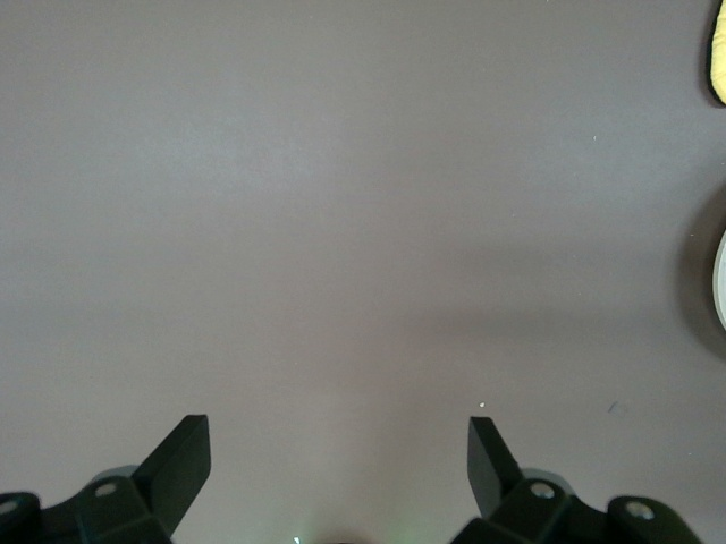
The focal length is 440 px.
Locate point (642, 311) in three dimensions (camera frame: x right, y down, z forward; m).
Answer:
(0.382, 0.047, 0.605)

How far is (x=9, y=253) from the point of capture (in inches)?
24.31

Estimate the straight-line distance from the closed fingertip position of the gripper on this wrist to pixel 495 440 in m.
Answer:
0.060

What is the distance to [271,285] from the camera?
0.614m

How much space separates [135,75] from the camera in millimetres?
569

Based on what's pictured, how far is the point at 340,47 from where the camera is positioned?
1.818ft

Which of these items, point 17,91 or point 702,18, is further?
point 17,91

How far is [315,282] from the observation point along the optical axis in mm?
611

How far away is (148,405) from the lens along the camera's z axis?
0.653 meters

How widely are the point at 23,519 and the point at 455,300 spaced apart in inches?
21.72

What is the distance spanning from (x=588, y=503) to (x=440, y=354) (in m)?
0.329

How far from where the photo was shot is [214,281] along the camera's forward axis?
616mm

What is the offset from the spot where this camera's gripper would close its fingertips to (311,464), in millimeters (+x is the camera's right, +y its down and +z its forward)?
(-73, 221, 498)

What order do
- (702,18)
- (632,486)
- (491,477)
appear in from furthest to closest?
(632,486) → (702,18) → (491,477)

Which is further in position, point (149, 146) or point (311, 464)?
point (311, 464)

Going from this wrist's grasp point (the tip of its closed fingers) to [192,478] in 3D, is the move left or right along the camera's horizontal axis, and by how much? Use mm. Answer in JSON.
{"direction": "left", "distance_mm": 44}

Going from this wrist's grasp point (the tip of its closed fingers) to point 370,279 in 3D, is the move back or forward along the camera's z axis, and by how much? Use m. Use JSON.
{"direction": "forward", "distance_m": 0.443}

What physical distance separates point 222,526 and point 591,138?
2.565 ft

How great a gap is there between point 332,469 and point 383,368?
18.0 centimetres

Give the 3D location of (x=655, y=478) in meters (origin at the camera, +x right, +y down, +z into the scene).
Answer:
(0.429, 0.301, 0.649)

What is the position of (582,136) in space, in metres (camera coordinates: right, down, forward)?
(0.279, -0.182, 0.565)

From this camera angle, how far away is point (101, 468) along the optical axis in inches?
26.58

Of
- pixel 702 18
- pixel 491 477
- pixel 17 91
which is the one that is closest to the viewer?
pixel 491 477

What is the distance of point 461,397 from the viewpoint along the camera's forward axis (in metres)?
0.635

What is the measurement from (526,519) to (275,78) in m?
0.581

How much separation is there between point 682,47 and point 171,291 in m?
0.739

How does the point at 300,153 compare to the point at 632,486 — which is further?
the point at 632,486
